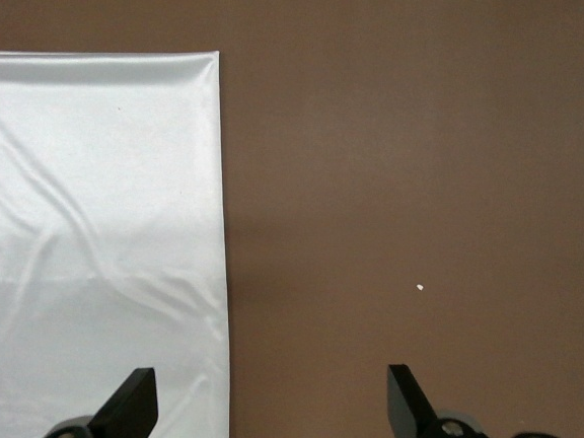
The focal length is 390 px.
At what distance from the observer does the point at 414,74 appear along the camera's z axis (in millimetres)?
575

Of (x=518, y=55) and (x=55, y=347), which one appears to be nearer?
(x=518, y=55)

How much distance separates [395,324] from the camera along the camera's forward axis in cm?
61.5

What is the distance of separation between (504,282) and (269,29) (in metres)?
0.53

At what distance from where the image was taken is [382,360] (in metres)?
0.62

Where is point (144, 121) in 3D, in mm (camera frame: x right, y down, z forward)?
(-216, -143, 581)

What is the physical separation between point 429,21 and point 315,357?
0.54m

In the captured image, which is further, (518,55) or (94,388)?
(94,388)

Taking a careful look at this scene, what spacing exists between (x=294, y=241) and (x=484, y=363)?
36.9 centimetres

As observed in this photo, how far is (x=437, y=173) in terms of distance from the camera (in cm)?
59.1

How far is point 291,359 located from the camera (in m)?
0.62

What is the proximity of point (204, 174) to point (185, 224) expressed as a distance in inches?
3.18

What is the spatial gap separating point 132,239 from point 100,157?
13.0 cm

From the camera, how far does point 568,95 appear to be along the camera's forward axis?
1.896 feet

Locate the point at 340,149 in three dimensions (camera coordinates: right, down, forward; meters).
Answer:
(0.072, -0.103, 0.587)

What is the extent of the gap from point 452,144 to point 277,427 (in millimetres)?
528

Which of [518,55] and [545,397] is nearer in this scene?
[518,55]

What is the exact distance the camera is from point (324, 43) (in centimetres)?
57.0

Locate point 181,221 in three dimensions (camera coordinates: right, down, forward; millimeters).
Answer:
(-166, 4, 597)

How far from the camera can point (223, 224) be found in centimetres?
59.8

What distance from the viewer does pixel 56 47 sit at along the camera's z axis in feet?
1.87
